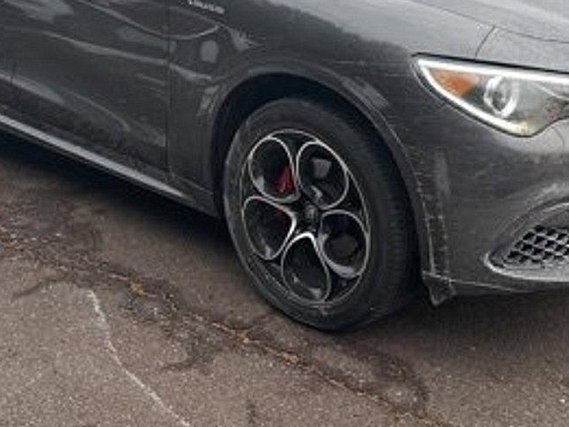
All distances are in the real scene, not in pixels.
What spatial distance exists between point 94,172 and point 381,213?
2.14 meters

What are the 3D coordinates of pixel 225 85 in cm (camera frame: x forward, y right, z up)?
(340, -20, 43)

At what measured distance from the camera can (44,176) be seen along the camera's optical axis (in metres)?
4.79

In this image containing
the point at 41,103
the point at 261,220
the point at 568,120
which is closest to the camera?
the point at 568,120

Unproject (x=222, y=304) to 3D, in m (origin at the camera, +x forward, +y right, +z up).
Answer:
(3.59, -0.21, -0.31)

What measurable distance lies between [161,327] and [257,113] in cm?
77

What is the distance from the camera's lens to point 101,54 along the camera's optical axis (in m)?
3.83

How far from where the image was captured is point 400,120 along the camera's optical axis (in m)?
2.94

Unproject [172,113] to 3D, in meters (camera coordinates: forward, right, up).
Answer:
(3.62, -0.40, 0.36)

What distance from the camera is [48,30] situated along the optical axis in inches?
160

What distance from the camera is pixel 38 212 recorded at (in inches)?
172

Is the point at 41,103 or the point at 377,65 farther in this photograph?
the point at 41,103

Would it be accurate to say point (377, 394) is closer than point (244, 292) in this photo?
Yes

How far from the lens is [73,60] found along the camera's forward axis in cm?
398

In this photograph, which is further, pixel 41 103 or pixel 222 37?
pixel 41 103

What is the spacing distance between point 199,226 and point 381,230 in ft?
4.33

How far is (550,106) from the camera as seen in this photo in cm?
289

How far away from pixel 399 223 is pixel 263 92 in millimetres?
671

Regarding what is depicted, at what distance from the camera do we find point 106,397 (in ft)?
10.1

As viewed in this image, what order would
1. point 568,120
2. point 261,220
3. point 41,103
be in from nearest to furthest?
point 568,120 < point 261,220 < point 41,103

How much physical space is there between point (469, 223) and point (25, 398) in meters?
1.38

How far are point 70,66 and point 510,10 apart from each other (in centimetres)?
179

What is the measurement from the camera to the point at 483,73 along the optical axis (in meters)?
2.87
